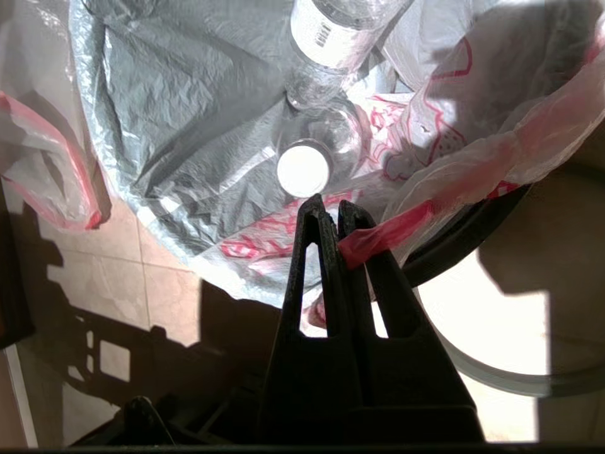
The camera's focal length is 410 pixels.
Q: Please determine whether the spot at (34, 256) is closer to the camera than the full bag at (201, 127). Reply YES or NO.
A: NO
